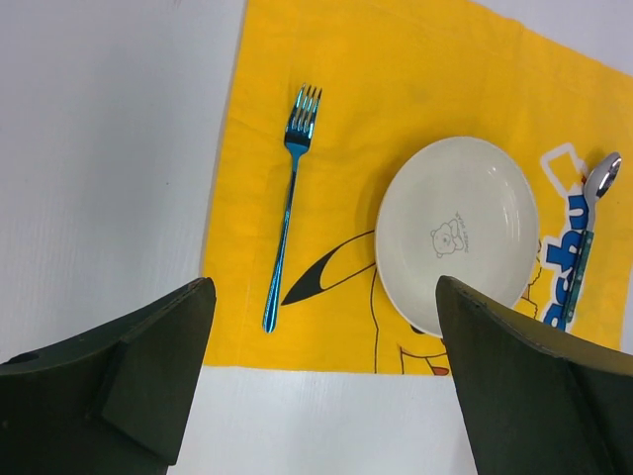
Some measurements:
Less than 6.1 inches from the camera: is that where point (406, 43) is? No
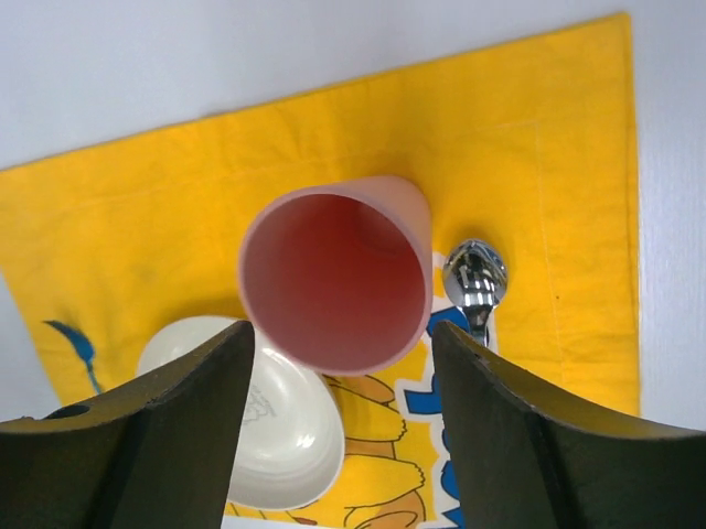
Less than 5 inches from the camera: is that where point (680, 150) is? No
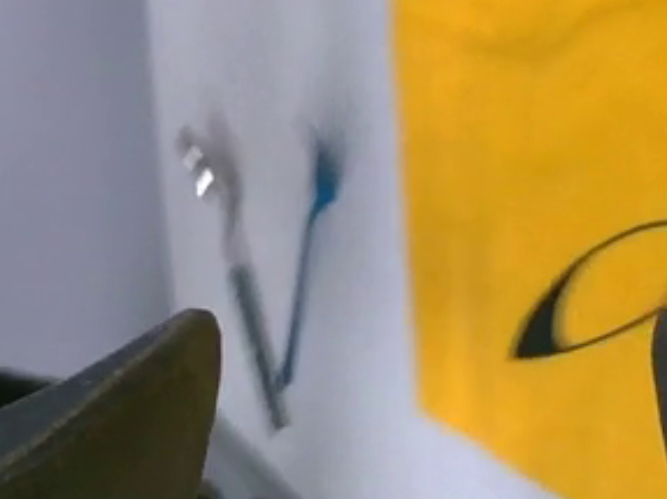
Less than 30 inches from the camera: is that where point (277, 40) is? Yes
